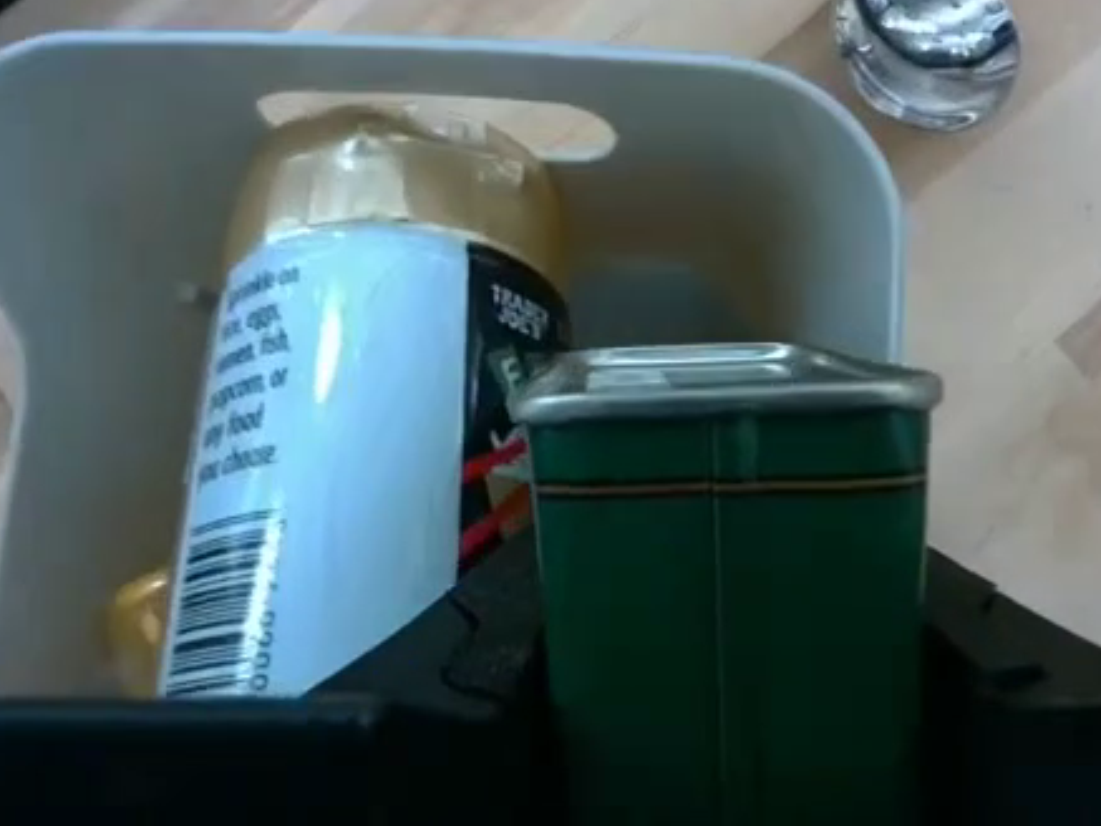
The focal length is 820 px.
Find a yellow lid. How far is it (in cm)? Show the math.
Location: (366, 162)
Edge pixels: (246, 184), (556, 201)
Apparent size = √((556 − 246)² + (201 − 184)²) = 310 px
True size ≈ 4.7 cm
Distance = focal length × true size ÷ apparent size = 820 × 4.7 ÷ 310 = 12.4 cm
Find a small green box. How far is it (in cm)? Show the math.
Location: (729, 457)
Edge pixels: (545, 584), (920, 584)
Apparent size = 920 − 545 = 375 px
True size ≈ 2.9 cm
Distance = focal length × true size ÷ apparent size = 820 × 2.9 ÷ 375 = 6.3 cm
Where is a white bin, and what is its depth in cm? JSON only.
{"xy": [86, 142], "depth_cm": 12.4}
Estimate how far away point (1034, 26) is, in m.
0.190
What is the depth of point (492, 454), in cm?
11.2
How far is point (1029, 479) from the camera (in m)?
0.180
